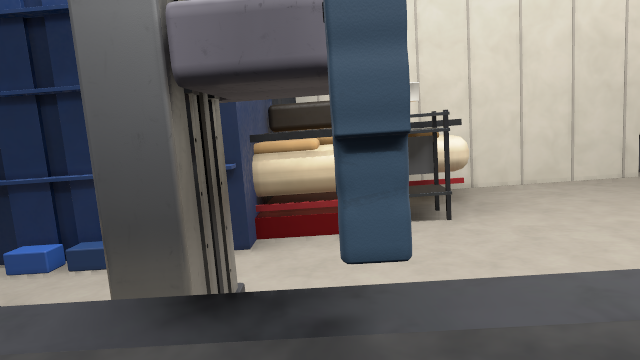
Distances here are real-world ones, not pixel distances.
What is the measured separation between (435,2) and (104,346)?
5816 millimetres

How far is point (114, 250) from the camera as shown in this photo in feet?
1.376

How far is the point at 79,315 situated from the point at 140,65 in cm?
23.0

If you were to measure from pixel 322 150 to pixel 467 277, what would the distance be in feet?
5.986

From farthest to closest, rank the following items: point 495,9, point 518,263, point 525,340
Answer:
point 495,9 > point 518,263 > point 525,340

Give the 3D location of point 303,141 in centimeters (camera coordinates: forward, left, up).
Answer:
(392.3, 15.7, 36.6)

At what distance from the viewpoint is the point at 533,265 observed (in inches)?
104.29

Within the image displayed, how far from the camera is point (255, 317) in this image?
265mm

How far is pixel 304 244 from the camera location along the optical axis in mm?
3501

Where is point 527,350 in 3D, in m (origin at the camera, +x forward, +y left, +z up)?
(0.199, -0.100, -0.082)

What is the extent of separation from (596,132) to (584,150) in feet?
0.900

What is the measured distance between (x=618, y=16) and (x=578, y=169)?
1.992 metres

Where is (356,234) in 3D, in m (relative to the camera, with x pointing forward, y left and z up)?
(0.140, -0.012, -0.018)

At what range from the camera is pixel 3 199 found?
136.69 inches

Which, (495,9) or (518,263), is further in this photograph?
(495,9)

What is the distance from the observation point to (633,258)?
2.642 metres

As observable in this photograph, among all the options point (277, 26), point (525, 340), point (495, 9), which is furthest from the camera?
point (495, 9)

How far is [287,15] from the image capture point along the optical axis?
37.5cm

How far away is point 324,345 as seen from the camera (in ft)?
0.713

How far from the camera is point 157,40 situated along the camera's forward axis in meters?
0.391

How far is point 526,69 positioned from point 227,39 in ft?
19.245

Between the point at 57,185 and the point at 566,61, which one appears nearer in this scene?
the point at 57,185
